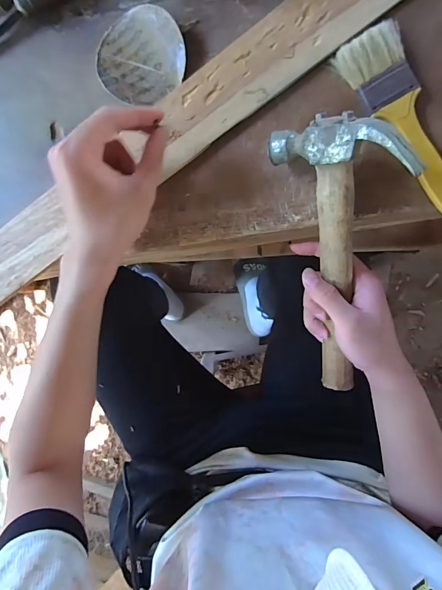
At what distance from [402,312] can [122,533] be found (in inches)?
35.34

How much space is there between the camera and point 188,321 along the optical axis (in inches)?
42.99

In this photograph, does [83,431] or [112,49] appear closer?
[112,49]

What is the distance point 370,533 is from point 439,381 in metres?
0.832

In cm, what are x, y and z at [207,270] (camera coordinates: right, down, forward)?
(-4.2, -7.7, 108.7)

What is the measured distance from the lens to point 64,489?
375 mm

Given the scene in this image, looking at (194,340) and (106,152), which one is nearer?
(106,152)

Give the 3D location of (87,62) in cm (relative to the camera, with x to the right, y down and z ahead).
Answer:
(-13.8, -23.9, 36.2)

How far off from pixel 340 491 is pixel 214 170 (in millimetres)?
383

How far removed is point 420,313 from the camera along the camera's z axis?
1.012 m

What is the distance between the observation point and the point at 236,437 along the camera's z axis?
564 mm

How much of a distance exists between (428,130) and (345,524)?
372 mm

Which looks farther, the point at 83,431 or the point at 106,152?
the point at 83,431

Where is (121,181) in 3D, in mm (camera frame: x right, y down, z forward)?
(-80, -91, 283)

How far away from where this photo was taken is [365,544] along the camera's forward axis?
12.20 inches

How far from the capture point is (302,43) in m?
0.319

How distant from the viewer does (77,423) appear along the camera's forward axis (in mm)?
377

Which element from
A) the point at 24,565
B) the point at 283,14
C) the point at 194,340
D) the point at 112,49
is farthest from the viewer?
the point at 194,340

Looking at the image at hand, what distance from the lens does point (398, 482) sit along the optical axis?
0.400 metres

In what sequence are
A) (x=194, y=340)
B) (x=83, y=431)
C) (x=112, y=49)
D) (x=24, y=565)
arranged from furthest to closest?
(x=194, y=340)
(x=83, y=431)
(x=112, y=49)
(x=24, y=565)

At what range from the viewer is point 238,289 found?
104.9 centimetres

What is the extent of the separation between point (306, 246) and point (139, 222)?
16.7 centimetres

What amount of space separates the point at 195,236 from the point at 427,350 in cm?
92.4
